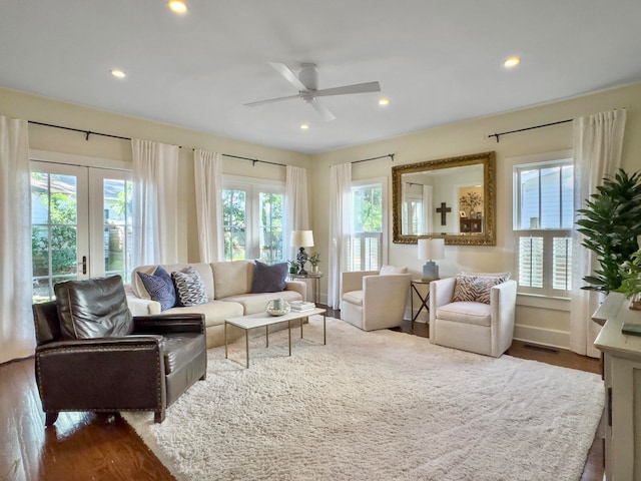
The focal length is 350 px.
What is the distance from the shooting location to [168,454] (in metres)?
2.03

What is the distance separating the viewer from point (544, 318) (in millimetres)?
4023

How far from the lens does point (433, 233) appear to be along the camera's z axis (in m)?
4.99

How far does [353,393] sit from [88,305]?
2141mm

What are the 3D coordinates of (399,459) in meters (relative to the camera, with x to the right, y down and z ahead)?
(0.44, 1.24, 1.96)

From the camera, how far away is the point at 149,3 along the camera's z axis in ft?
7.25

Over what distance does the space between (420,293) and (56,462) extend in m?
4.39

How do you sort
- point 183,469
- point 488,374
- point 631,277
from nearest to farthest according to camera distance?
1. point 631,277
2. point 183,469
3. point 488,374

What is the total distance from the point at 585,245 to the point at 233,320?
11.4 feet

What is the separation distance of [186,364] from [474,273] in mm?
3543

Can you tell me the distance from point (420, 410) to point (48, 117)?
15.5 ft

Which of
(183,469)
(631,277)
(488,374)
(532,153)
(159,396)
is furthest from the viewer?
(532,153)

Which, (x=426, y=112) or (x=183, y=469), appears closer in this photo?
(x=183, y=469)

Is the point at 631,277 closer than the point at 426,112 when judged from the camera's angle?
Yes

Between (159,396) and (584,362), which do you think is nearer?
(159,396)

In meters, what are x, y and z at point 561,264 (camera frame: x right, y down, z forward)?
(2.72, 0.27, 3.91)

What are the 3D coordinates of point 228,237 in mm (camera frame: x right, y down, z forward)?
(-1459, -40, 5512)

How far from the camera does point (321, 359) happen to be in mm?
3541

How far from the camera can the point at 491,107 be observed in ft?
13.6

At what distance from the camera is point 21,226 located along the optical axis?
3.58m

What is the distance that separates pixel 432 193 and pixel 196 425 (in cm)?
411

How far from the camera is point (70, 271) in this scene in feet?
13.1

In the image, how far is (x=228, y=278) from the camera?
4676 mm
